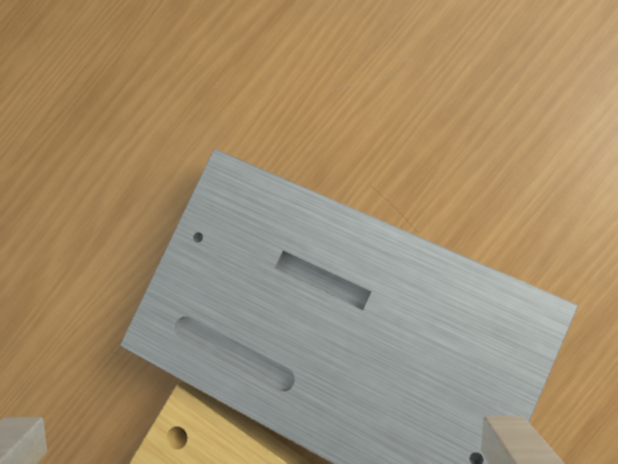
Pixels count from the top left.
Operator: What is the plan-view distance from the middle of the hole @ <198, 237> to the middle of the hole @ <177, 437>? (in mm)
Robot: Around 80 mm
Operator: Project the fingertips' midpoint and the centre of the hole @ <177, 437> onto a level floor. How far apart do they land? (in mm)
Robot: Around 58 mm
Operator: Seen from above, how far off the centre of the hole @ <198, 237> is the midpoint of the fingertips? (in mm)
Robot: Around 70 mm
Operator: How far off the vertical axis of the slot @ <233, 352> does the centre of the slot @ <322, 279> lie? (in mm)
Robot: Around 44 mm
